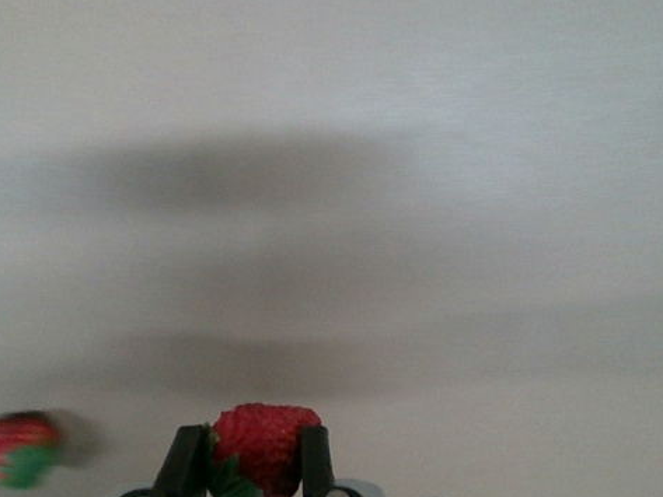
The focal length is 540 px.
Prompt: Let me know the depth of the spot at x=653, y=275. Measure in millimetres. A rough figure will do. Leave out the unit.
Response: 237

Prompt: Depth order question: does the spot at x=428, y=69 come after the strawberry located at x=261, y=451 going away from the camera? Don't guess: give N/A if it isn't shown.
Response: Yep.

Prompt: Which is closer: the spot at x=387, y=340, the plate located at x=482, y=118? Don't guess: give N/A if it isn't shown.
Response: N/A

